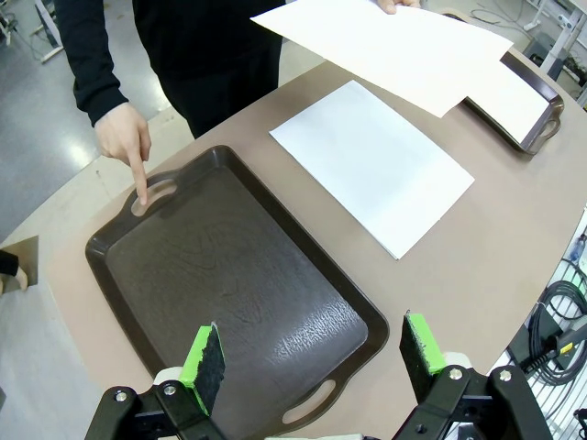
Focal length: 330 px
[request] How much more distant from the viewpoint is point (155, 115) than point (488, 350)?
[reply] Around 135.3 centimeters, I think.
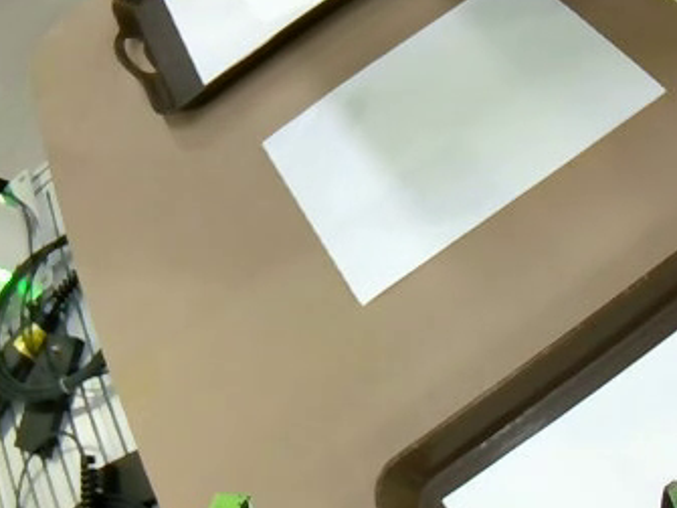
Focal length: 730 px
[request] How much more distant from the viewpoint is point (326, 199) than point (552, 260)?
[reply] Around 10.6 centimeters, I think.
